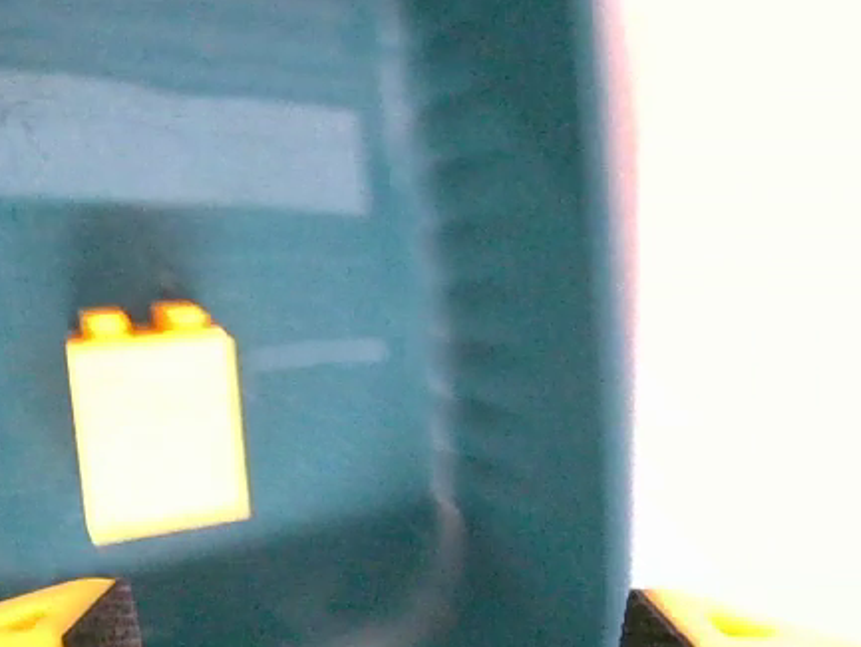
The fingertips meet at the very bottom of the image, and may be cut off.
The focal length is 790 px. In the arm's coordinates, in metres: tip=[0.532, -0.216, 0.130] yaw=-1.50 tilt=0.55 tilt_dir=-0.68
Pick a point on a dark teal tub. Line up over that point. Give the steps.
Dark teal tub: pixel (287, 92)
Where the gripper would land: (236, 480)
Offset right in the picture ≈ 0.020 m
Offset up in the picture ≈ 0.088 m
Picture right, in the arm's axes = (cos(yaw), sin(yaw)) = (cos(-1.50), sin(-1.50)) = (0.071, -0.997)
Picture up, in the arm's axes = (-sin(yaw), cos(yaw)) = (0.997, 0.071)
Move = offset right × picture right + offset up × picture up = 0.020 × (0.071, -0.997) + 0.088 × (0.997, 0.071) = (0.089, -0.014) m
Target = tip + move = (0.532, -0.216) + (0.089, -0.014) = (0.621, -0.230) m
Distance to move = √(0.089² + (-0.014)²) = 0.090 m
Lined up to begin with (within 0.02 m)? 0.090 ≥ 0.02, so no
